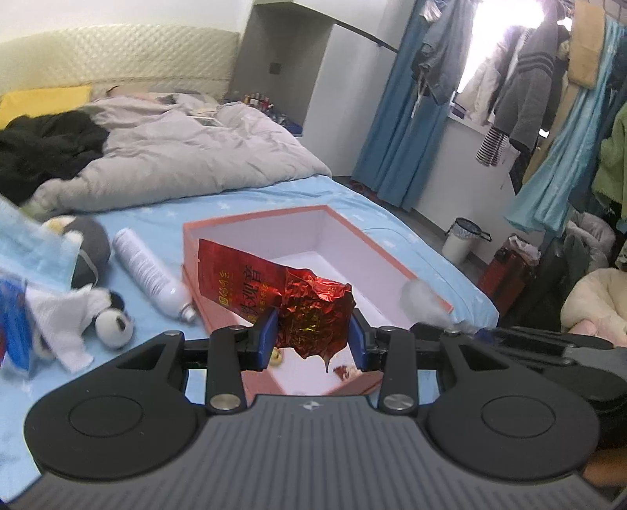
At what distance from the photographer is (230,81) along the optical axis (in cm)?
175.2

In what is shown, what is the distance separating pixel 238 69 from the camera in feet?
5.690

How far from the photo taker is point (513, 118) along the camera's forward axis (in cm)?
82.8

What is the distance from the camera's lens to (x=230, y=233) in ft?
1.626

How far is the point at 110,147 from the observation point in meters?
0.669

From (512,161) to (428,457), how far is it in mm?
2221

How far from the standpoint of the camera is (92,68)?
3.583ft

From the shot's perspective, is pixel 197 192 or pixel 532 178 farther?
pixel 532 178

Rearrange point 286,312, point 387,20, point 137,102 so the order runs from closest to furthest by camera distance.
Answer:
point 286,312
point 137,102
point 387,20

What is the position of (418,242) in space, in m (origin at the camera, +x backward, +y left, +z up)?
(-0.844, -0.314, 0.014)

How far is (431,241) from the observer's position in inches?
84.50

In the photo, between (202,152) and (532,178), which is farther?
(532,178)

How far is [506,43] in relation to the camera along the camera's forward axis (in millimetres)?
1012

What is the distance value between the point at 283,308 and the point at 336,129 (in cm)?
217.8

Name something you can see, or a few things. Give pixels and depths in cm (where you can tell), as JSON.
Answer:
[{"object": "small panda toy", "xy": [114, 322], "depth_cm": 32.2}, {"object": "bin", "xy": [464, 239], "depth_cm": 190.0}, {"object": "open orange box", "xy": [220, 235]}, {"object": "grey plush", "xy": [84, 245], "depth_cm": 35.7}, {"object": "crumpled red foil packet", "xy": [290, 302], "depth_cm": 14.5}, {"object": "white spray can", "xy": [151, 275], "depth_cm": 41.0}]

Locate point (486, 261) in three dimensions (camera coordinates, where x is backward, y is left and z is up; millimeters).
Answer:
(-1974, -1322, -112)

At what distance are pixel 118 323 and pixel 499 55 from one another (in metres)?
1.808

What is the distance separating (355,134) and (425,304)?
232.3 centimetres
